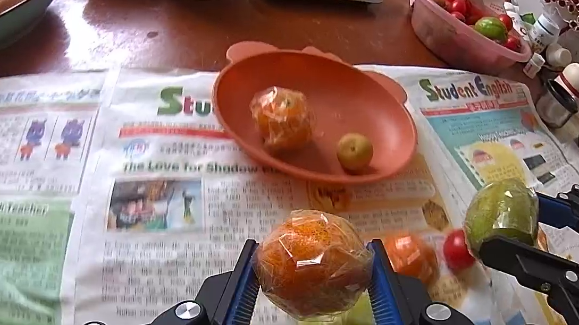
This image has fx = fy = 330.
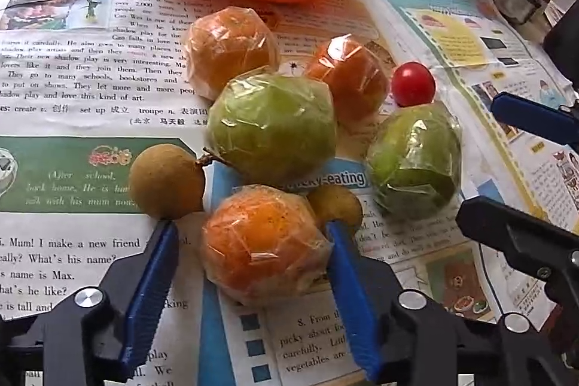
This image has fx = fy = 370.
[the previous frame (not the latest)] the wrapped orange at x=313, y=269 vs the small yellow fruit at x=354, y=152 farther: The small yellow fruit.
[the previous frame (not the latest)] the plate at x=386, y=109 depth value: 10.7 inches.
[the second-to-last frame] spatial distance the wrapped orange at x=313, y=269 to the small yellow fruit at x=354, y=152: 5.3 inches.
